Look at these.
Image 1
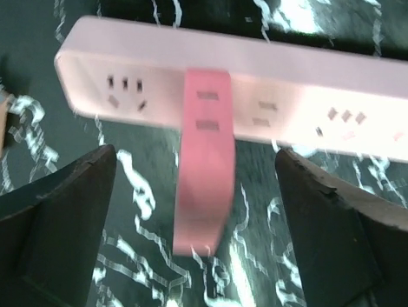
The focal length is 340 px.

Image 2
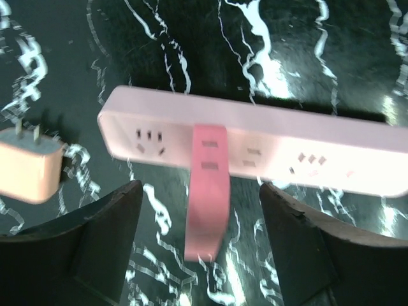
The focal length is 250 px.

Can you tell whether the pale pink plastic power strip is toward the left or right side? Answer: right
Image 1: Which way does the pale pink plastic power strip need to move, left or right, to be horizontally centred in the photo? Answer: left
